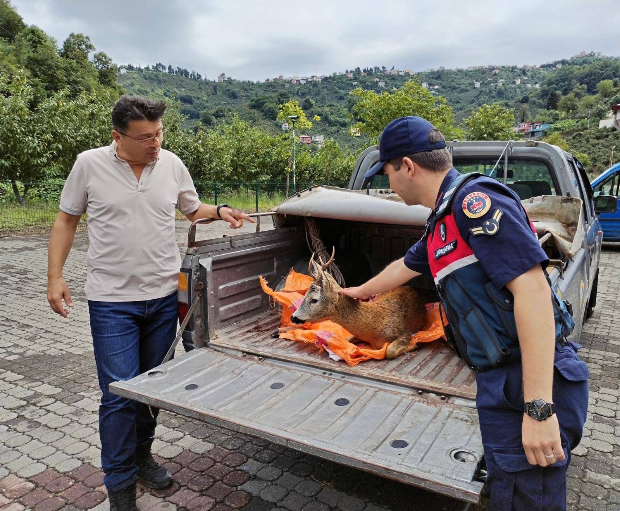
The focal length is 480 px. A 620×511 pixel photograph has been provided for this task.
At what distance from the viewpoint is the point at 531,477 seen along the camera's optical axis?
1.67 meters

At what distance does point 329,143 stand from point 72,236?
3165 cm

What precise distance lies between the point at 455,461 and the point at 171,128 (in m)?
26.7

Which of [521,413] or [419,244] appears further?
[419,244]

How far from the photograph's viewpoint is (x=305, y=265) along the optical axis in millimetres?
4582

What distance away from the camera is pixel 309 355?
339 centimetres

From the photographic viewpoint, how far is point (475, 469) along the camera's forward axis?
1.95 m

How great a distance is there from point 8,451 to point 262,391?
7.24 feet

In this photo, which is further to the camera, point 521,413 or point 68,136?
point 68,136

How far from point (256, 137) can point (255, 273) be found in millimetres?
30396

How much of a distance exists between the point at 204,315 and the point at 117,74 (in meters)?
59.8

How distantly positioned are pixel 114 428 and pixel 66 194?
4.40 ft

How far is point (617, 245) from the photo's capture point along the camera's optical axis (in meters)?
13.6

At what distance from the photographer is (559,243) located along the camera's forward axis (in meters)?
3.37

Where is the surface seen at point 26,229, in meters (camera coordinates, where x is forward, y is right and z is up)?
(15.70, -9.31, 0.85)

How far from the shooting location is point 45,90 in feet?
115

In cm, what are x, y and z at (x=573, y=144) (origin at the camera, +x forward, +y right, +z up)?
(6041, 3329, 1402)

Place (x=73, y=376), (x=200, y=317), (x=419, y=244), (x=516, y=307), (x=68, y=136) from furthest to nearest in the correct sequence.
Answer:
(x=68, y=136) > (x=73, y=376) > (x=200, y=317) > (x=419, y=244) > (x=516, y=307)

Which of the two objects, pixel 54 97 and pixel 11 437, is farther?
pixel 54 97

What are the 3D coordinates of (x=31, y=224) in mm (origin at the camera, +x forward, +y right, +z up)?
(16172, -9410, 1041)

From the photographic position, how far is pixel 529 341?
1.51 m

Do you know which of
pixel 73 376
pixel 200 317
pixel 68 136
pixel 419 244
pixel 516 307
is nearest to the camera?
pixel 516 307

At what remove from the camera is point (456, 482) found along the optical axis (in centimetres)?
184
